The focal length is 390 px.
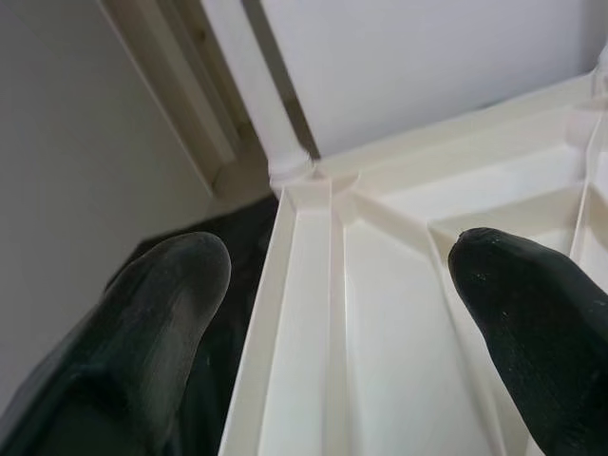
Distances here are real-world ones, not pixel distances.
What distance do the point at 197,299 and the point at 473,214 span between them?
231 millimetres

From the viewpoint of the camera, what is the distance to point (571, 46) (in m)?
0.362

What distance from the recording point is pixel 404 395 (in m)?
0.174

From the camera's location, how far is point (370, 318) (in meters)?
0.223

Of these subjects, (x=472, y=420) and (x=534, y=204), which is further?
(x=534, y=204)

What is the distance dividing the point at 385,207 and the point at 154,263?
0.828 feet

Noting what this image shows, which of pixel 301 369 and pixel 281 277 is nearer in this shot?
pixel 301 369

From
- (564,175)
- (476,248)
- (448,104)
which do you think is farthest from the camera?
(448,104)

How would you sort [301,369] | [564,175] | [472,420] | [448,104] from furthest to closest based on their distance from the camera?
1. [448,104]
2. [564,175]
3. [301,369]
4. [472,420]

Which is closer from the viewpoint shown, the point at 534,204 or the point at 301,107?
the point at 534,204

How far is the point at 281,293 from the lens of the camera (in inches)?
10.41

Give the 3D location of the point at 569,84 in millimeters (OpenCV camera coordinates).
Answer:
(229, -124, 334)

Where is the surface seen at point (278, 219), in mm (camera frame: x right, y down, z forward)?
(-26, -4, 327)

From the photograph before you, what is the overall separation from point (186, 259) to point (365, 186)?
273 millimetres

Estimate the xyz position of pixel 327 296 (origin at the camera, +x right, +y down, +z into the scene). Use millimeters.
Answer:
(12, 47, 247)

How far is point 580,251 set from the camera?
0.693 feet

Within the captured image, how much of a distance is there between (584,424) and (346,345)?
6.25 inches

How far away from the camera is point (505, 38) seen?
0.367m

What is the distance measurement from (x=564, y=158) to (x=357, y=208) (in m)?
0.164

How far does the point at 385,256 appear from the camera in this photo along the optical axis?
0.885 feet

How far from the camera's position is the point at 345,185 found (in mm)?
346

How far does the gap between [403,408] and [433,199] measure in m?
0.180

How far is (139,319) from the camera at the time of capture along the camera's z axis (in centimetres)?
6.2
